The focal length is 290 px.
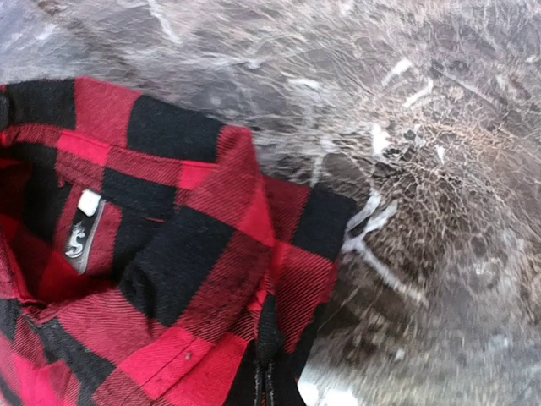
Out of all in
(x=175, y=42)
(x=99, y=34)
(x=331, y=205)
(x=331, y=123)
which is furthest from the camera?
(x=99, y=34)

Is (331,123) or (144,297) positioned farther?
(331,123)

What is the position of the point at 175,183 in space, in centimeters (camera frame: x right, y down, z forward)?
(-3.3, -0.7, 10.4)

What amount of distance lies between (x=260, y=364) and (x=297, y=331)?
0.072 feet

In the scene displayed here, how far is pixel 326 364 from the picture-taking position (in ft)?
0.39

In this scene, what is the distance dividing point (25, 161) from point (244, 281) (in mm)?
134

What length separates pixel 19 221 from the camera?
0.12 m

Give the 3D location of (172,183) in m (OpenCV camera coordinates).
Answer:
(-0.034, -0.008, 0.104)

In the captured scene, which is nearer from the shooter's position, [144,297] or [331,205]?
[144,297]

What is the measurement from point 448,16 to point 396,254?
143mm

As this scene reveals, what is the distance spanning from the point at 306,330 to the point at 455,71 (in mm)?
146

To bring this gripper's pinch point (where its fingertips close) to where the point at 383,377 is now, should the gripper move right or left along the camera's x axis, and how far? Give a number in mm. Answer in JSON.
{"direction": "right", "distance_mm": 56}

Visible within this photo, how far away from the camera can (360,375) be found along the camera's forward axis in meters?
0.11

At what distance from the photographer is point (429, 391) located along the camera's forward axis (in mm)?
104

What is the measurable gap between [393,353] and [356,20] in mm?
173

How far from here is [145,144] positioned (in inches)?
4.13

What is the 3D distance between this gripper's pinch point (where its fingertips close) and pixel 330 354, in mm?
43

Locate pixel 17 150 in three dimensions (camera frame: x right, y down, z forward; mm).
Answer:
(-132, -28, 115)

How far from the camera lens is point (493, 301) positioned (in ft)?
0.34

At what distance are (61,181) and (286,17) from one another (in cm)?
15.1

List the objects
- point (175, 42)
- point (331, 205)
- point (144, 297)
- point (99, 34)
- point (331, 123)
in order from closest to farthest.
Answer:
point (144, 297)
point (331, 205)
point (331, 123)
point (175, 42)
point (99, 34)

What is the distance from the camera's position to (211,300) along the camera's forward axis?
8.9 centimetres

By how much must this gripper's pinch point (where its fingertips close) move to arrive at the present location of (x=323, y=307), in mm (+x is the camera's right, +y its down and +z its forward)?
(22, -14, 7)

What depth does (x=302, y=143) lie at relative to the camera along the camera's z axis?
0.13 meters

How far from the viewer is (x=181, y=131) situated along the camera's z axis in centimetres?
10.1

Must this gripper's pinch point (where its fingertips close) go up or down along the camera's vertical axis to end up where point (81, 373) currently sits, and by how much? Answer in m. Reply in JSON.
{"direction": "down", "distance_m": 0.020}

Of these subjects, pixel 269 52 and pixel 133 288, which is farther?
pixel 269 52
